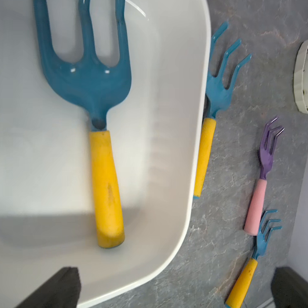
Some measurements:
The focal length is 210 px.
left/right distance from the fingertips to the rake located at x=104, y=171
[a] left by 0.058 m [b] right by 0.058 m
a
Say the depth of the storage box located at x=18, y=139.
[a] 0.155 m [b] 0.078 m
a
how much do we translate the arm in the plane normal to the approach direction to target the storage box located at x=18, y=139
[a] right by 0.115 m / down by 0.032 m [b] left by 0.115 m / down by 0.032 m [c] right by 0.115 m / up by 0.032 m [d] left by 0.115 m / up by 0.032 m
d
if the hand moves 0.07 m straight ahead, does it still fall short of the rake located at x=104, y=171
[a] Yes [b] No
a
